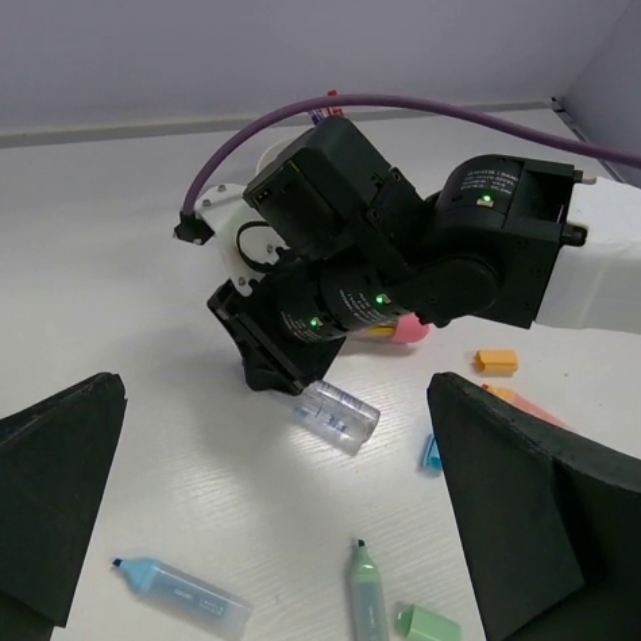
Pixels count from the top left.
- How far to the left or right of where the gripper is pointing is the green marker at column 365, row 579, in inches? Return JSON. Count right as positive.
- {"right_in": 2}
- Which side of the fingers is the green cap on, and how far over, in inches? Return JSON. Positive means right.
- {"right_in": 4}
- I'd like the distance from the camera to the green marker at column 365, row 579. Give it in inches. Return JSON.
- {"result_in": 15}
